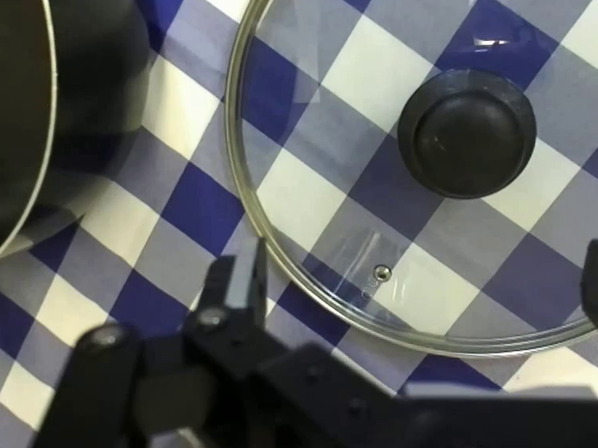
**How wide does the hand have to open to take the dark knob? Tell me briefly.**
That'd be about 60 mm.

